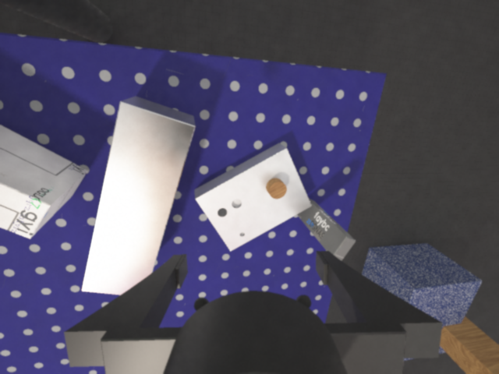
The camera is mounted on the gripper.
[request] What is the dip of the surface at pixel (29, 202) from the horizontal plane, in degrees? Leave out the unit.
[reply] 0
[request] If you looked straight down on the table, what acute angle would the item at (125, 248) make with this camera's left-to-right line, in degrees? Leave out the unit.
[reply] 69
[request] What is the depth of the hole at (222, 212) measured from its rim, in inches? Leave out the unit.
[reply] 0.9
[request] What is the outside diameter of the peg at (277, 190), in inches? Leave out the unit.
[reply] 0.9
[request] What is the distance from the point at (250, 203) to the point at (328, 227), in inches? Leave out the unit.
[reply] 4.0
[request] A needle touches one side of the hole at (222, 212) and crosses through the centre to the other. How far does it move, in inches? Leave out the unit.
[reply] 0.5
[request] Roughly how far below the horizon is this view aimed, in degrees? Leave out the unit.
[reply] 64
